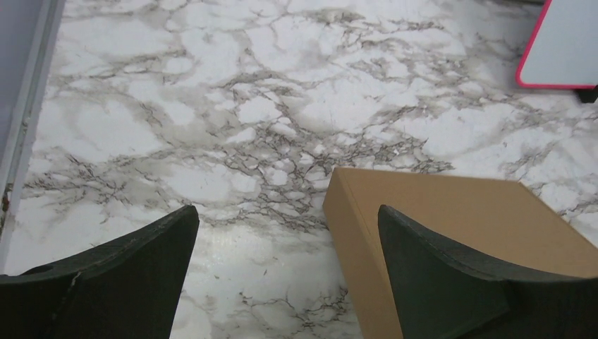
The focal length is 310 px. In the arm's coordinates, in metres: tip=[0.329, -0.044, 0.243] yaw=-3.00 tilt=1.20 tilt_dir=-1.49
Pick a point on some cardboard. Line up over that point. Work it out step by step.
Cardboard: pixel (484, 212)
Spot straight below the gripper: (263, 250)
Gap right in the image ≈ 0.217 m
Gap up in the image ≈ 0.030 m
Image right, in the arm's axes = (cos(yaw), sin(yaw)) = (cos(-3.00), sin(-3.00)) = (-0.990, -0.141)
Image up, in the arm's axes = (-sin(yaw), cos(yaw)) = (0.141, -0.990)
Move = gap right × image right + gap up × image up = 0.217 × (-0.990, -0.141) + 0.030 × (0.141, -0.990) = (-0.211, -0.060) m
Target = tip + move = (0.329, -0.044) + (-0.211, -0.060) = (0.118, -0.104) m
Distance to move = √((-0.211)² + (-0.060)²) = 0.219 m
Lined up before the move (within 0.02 m)? 0.219 ≥ 0.02, so no
